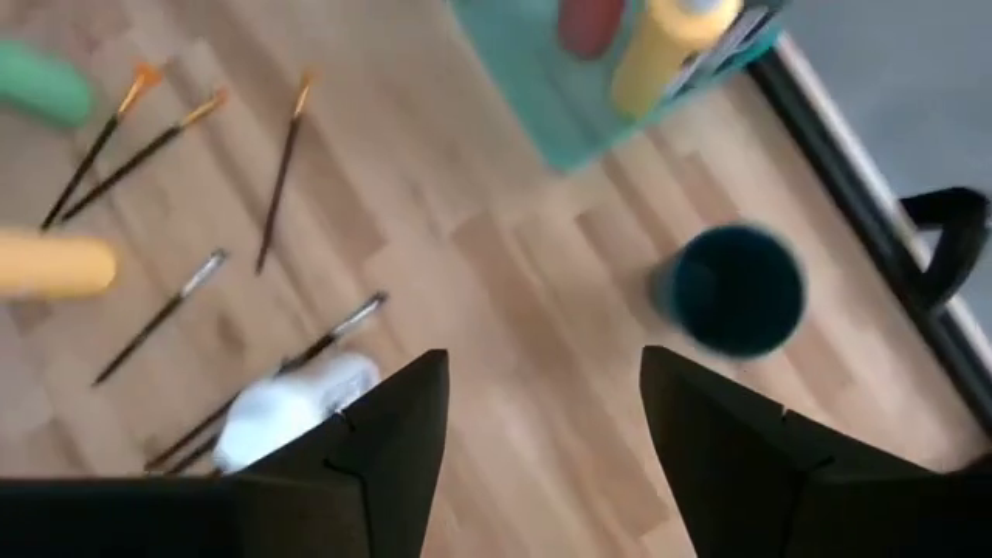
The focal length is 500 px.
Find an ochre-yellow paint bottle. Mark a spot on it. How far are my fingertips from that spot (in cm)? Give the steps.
Where the fingertips would meet: at (555, 364), depth: about 10.9 cm
Ochre-yellow paint bottle: at (53, 265), depth: about 35.6 cm
Forward = object depth - fingertip depth = 35.6 - 10.9 = 24.7 cm
Right of the fingertips: about -33.5 cm
Down from the fingertips: about -2.8 cm
Total distance = sqrt(forward^2 + right^2 + down^2) = sqrt(24.7^2 + (-33.5)^2 + (-2.8)^2) = 41.7 cm
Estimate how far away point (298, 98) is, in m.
0.410
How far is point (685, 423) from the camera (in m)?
0.085
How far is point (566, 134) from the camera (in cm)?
40.7
